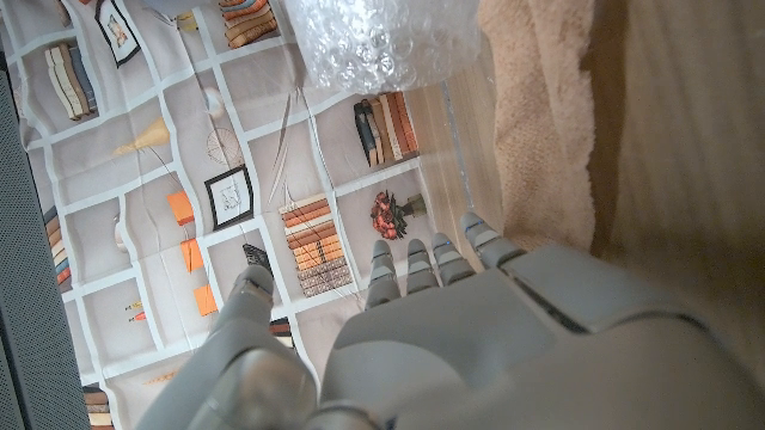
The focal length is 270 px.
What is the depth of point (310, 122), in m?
0.569
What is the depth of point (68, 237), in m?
0.604
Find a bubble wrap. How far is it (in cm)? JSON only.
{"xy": [380, 45], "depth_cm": 13.0}
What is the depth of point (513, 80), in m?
0.111
